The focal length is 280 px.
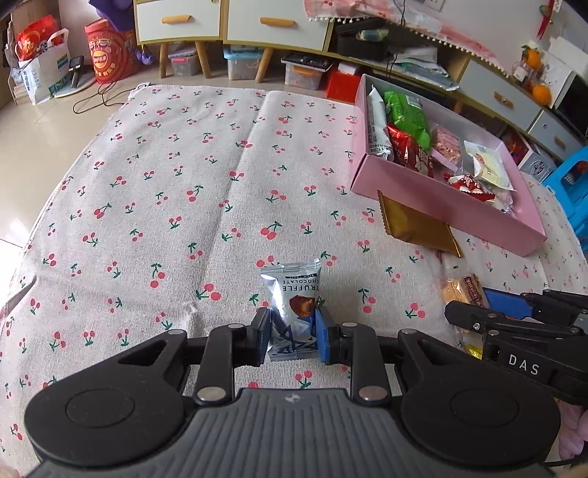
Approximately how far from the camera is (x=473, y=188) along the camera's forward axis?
0.226 meters

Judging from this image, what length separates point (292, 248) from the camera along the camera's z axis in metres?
0.204

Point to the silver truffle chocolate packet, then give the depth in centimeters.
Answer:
(294, 305), 14.3 centimeters

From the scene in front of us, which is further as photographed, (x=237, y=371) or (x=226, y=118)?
(x=226, y=118)

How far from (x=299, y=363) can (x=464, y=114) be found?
1.477 metres

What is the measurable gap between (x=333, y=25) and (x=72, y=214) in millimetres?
973

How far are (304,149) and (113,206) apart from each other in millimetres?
192

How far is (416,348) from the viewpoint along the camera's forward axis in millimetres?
82

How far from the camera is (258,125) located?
278 millimetres

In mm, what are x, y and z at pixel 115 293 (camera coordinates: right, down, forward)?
(-125, 31, 165)

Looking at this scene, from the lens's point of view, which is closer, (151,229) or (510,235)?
(151,229)

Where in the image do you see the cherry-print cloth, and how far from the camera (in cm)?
(165, 184), 22.1 cm

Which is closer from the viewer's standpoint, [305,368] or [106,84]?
[305,368]

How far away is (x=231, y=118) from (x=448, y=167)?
25.4cm

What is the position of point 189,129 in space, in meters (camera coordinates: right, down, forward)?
(-0.111, -0.131, 0.264)

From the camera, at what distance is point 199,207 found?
212 millimetres

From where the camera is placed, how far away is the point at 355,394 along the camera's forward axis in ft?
0.197

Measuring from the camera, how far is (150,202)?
20.9cm

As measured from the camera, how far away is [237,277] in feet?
0.615
